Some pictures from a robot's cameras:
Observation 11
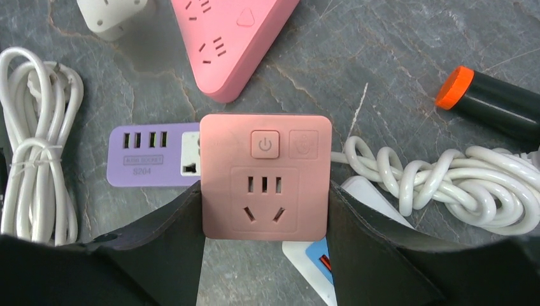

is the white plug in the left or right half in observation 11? left
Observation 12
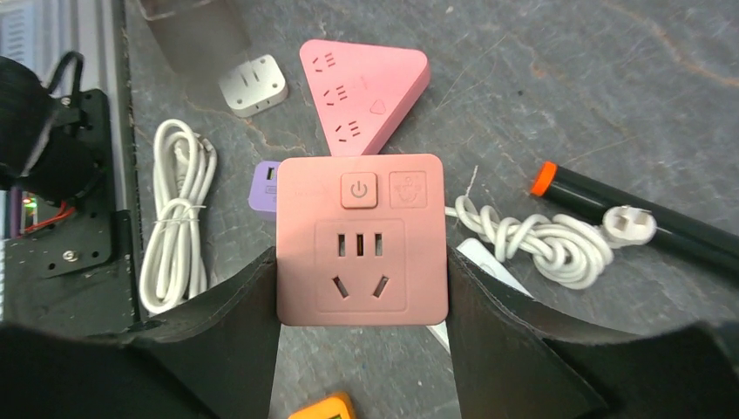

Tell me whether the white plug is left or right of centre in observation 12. right
